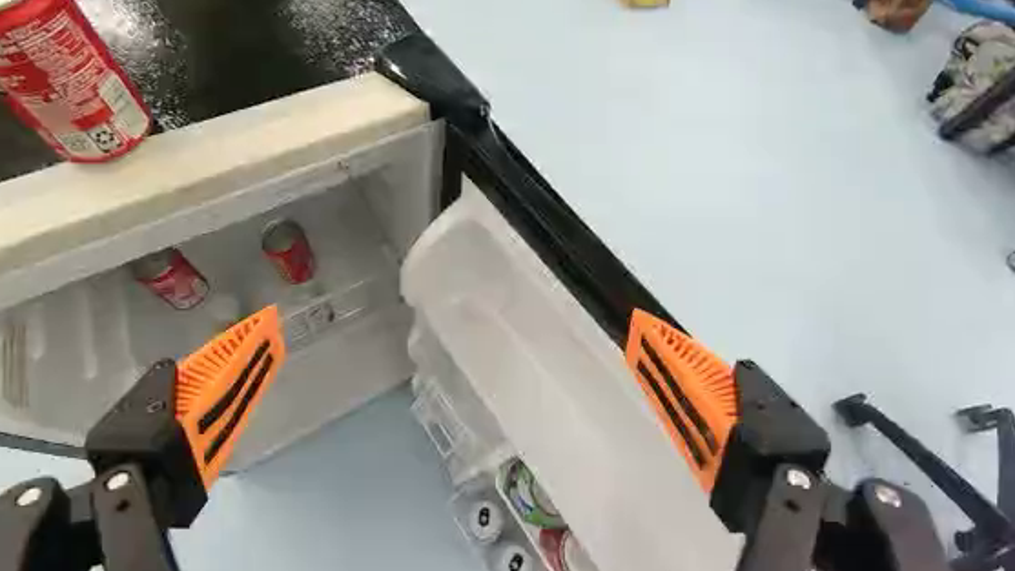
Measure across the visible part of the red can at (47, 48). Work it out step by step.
True span ≈ 5.7 cm
Opposite edges: (2, 94), (83, 12)
Span in the image = sqrt((83 - 2)^2 + (94 - 12)^2) = 115 px
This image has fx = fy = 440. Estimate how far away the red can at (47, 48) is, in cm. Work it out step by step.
Depth = focal length * true span / span in the image = 440 * 5.7 / 115 = 21.8 cm
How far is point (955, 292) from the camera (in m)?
1.236
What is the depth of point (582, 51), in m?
1.704
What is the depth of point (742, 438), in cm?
11.2
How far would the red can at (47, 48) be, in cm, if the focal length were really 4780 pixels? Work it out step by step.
Depth = focal length * true span / span in the image = 4780 * 5.7 / 115 = 236.9 cm
